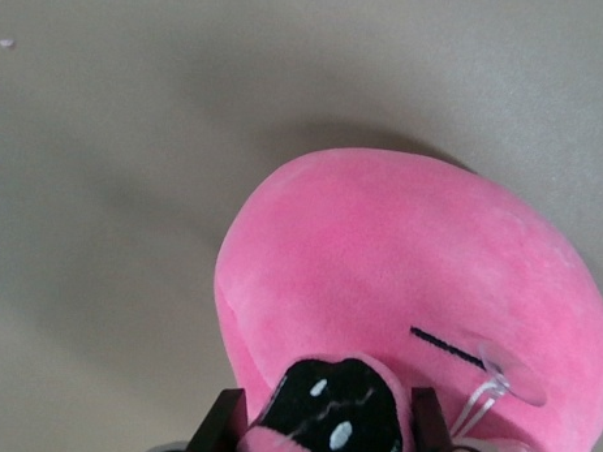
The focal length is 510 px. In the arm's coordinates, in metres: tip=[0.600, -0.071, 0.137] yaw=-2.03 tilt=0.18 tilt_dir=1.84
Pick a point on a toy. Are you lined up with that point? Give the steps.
Toy: at (399, 267)
Going straight down, the gripper lands at: (327, 412)
Error right in the image ≈ 0.021 m
Error up in the image ≈ 0.039 m
Image right, in the arm's axes = (cos(yaw), sin(yaw)) = (cos(-2.03), sin(-2.03)) = (-0.443, -0.896)
Image up, in the arm's axes = (-sin(yaw), cos(yaw)) = (0.896, -0.443)
Move = error right × image right + error up × image up = 0.021 × (-0.443, -0.896) + 0.039 × (0.896, -0.443) = (0.026, -0.036) m
New position = tip + move = (0.600, -0.071) + (0.026, -0.036) = (0.626, -0.107) m
Length of the move = √(0.026² + (-0.036)²) = 0.044 m
Lined up (within 0.02 m)? 0.044 ≥ 0.02, so no
